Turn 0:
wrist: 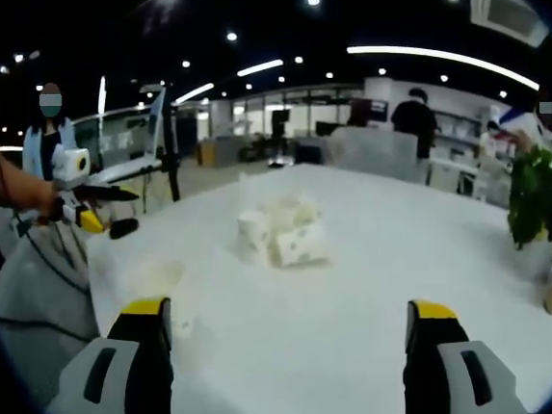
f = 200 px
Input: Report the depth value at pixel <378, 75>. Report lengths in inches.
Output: 151.1 inches.
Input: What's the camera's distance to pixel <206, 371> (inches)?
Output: 6.3 inches.
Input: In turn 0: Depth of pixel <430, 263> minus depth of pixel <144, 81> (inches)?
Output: -131.1 inches.
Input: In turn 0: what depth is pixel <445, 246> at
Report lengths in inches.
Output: 13.7 inches.
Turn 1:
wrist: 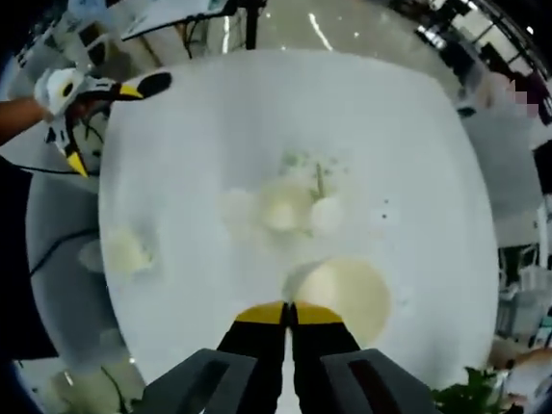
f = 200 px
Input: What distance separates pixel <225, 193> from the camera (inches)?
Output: 13.9 inches.
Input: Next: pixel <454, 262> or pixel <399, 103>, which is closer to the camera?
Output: Pixel <454, 262>.
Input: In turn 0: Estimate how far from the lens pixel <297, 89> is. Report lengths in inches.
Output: 198.1 inches.
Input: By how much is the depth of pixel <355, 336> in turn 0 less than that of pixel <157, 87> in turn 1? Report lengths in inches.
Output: 6.7 inches.
